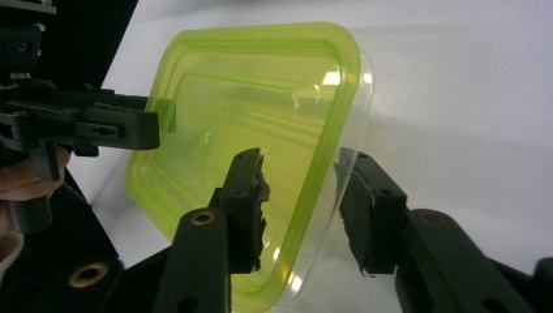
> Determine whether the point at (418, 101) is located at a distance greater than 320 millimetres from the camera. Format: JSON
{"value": false}
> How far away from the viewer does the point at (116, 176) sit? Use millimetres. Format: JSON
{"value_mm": 320}
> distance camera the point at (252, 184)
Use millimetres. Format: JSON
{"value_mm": 80}
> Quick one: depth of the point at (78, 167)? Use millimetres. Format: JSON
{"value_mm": 409}
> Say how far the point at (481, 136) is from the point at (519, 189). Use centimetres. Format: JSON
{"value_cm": 2}
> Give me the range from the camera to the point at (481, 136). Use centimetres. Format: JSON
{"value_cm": 11}
